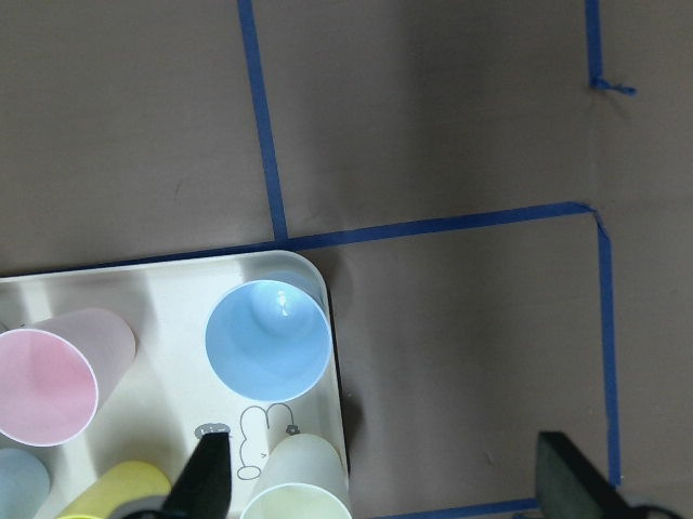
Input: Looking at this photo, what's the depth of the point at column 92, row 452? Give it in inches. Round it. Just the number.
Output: 16
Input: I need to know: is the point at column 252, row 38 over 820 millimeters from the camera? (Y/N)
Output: N
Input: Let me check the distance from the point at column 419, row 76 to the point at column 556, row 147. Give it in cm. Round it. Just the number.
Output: 11
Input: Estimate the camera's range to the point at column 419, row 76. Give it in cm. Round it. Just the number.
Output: 35
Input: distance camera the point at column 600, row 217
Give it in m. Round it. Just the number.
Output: 0.37
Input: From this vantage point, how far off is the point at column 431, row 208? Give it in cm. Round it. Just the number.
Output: 37
